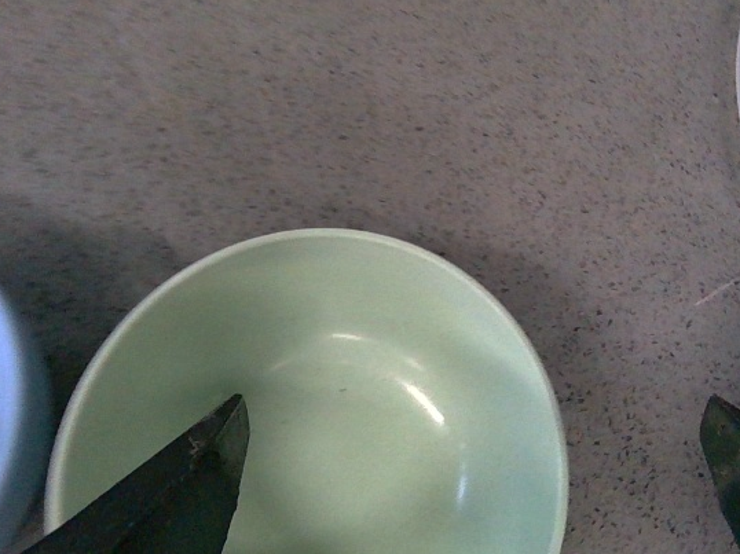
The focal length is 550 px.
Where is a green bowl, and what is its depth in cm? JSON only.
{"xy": [405, 485], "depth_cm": 18.4}
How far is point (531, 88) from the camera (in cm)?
25.3
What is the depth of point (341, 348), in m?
0.189
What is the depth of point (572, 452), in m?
0.195
